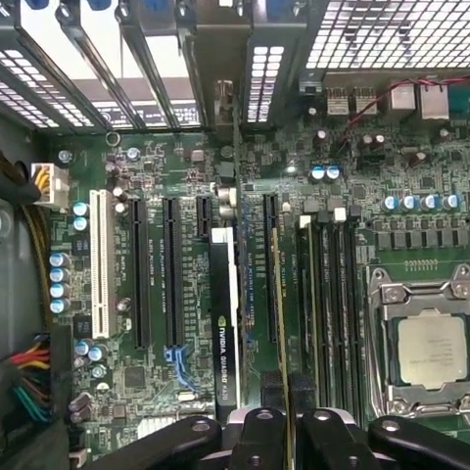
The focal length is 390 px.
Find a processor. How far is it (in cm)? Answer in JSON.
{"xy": [431, 351], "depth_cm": 23.9}
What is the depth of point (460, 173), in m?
0.26
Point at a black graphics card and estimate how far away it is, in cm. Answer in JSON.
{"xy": [221, 324], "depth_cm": 17.1}
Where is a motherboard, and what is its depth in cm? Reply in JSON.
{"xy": [195, 158], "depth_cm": 24.3}
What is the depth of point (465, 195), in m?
0.25
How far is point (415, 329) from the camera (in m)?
0.24
